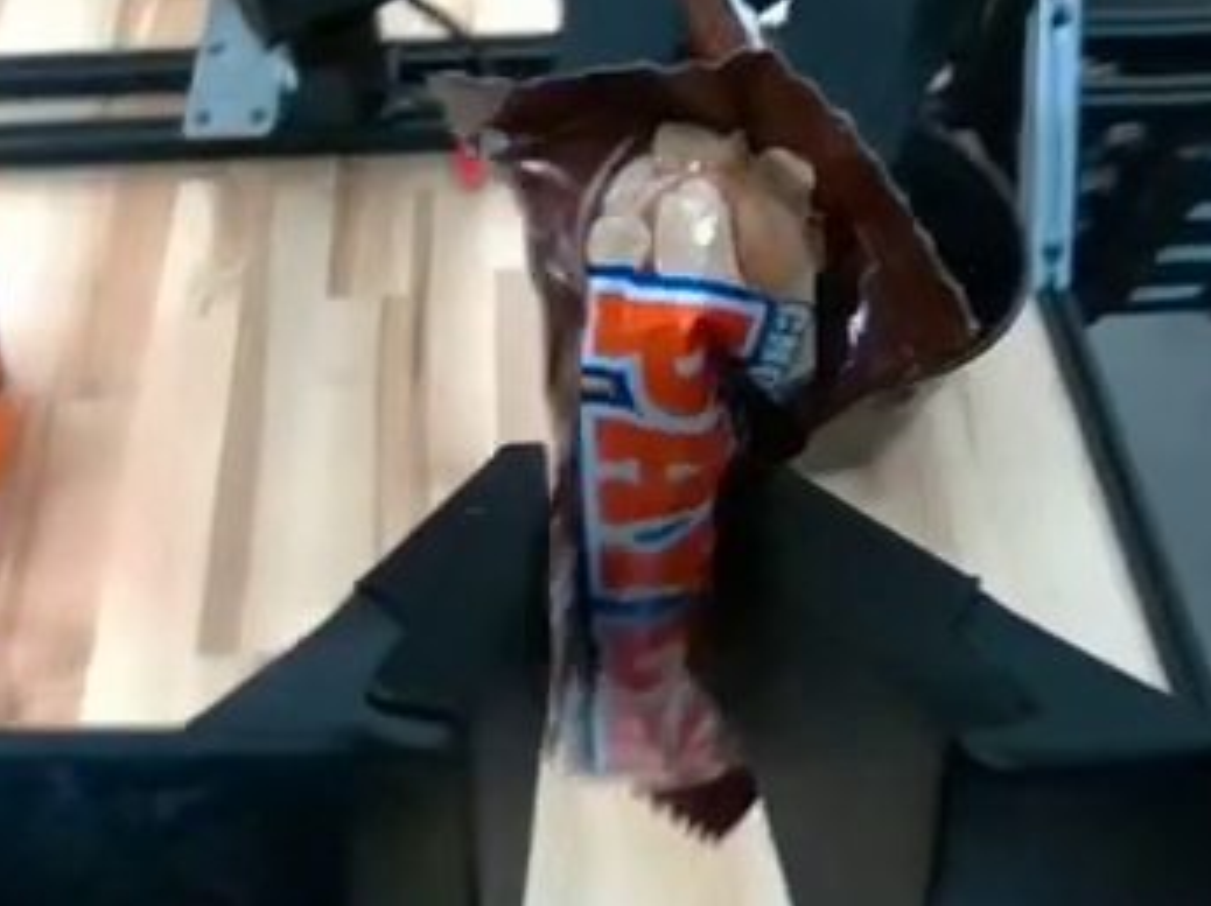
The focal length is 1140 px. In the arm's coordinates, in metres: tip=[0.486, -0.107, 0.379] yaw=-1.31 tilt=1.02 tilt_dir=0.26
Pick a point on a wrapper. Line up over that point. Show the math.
Wrapper: pixel (750, 299)
Where the gripper would land: (636, 495)
Offset right in the picture ~ 0.006 m
Offset up in the picture ~ -0.001 m
Picture right, in the arm's axes = (cos(yaw), sin(yaw)) = (cos(-1.31), sin(-1.31)) = (0.258, -0.966)
Picture up, in the arm's axes = (-sin(yaw), cos(yaw)) = (0.966, 0.258)
Move = offset right * picture right + offset up * picture up = 0.006 * (0.258, -0.966) + (-0.001) * (0.966, 0.258) = (0.001, -0.006) m
Goal = tip + move = (0.486, -0.107) + (0.001, -0.006) = (0.487, -0.113) m
Length of the move = sqrt(0.001**2 + (-0.006)**2) = 0.006 m
Lined up before moving (within 0.02 m)? 0.006 < 0.02, so yes
